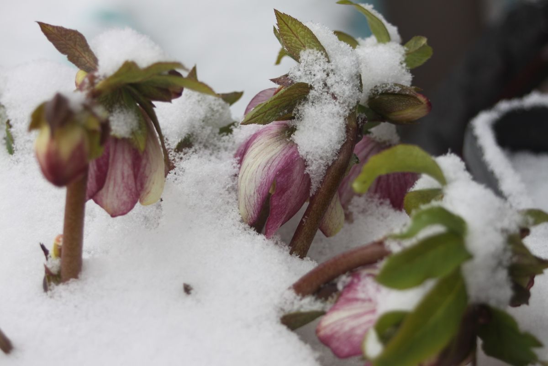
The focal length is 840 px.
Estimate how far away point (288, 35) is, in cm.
33.4
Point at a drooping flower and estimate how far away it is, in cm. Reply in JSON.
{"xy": [127, 174], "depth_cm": 30.8}
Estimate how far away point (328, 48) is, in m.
0.343
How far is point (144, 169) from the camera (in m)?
0.311
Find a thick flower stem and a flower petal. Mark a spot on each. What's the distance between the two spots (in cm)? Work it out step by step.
Thick flower stem: at (324, 193), depth ≈ 33.0 cm
Flower petal: at (265, 169), depth ≈ 32.8 cm
Gap in the image plane ≈ 2.5 cm
Depth gap = 33.0 - 32.8 = 0.2 cm
Distance = sqrt(gap in the image plane^2 + depth gap^2) = sqrt(2.5^2 + 0.2^2) = 2.5 cm
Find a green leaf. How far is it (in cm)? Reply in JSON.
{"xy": [397, 164], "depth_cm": 28.5}
